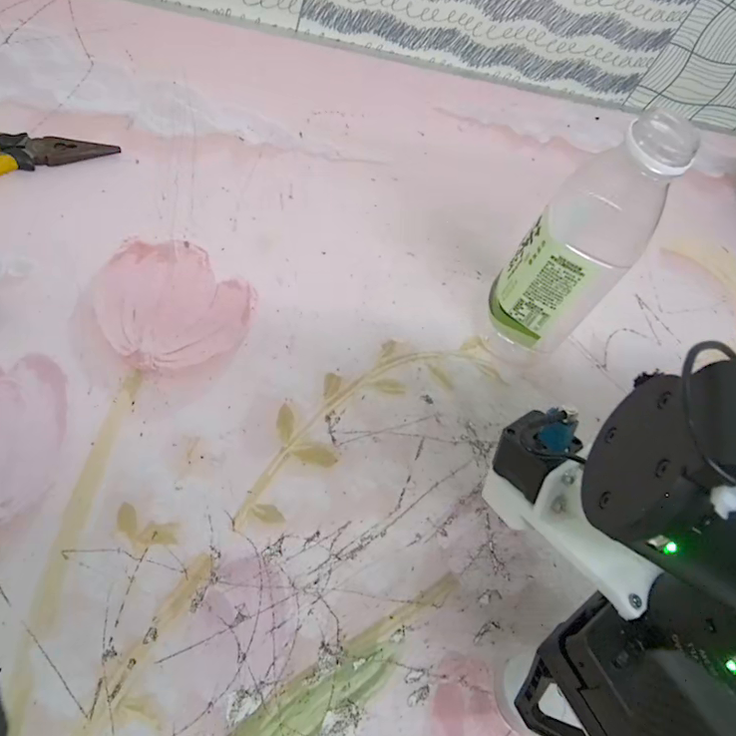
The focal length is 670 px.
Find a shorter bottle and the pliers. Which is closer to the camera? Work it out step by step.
Shorter bottle: pixel (585, 241), depth: about 42.5 cm
Pliers: pixel (14, 150), depth: about 49.3 cm
Compare the depths: 42.5 < 49.3
Closer to the camera: shorter bottle
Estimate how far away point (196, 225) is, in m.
0.517
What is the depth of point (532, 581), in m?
0.428
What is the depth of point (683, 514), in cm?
20.7
